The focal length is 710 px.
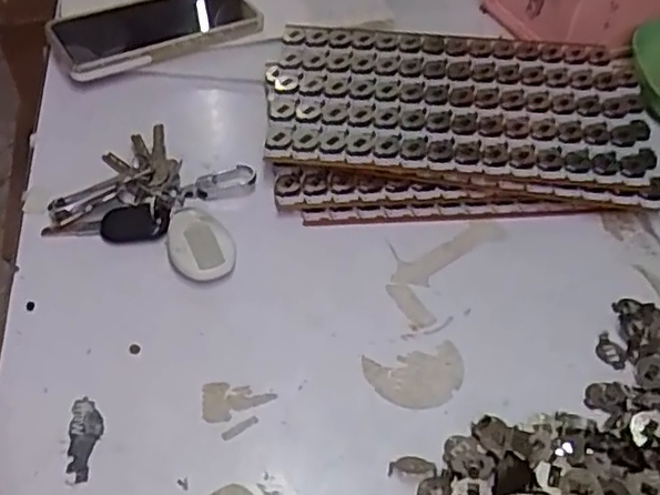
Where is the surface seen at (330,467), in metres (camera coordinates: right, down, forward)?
(0.000, 0.106, 0.341)

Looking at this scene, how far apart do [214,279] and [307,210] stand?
8.1cm

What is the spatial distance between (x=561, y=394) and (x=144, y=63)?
0.40 m

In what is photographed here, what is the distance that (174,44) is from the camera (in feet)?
1.92

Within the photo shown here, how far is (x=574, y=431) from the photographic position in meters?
0.36

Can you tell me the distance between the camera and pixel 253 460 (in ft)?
1.13

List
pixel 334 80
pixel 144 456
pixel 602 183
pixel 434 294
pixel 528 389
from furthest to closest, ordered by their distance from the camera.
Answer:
pixel 334 80 → pixel 602 183 → pixel 434 294 → pixel 528 389 → pixel 144 456

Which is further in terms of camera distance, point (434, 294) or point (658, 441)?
point (434, 294)

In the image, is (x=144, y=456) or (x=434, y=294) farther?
(x=434, y=294)

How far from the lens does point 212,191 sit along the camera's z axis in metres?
0.47

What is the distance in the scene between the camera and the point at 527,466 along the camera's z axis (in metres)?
0.34

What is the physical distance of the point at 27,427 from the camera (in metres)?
0.35

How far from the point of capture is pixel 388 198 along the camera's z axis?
46.7 cm

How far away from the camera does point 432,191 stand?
467 mm

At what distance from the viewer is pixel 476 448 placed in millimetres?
352

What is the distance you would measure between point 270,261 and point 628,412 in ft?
0.71

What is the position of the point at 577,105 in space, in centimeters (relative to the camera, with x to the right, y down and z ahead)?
(17.3, -9.9, 50.5)

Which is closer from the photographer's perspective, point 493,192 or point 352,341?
point 352,341

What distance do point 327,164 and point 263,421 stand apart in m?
0.18

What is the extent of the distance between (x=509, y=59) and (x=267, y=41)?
0.629 ft

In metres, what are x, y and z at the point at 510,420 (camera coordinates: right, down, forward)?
(0.092, 0.088, 0.366)

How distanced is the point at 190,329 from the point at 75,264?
0.09m

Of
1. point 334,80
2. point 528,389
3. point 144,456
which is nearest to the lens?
point 144,456
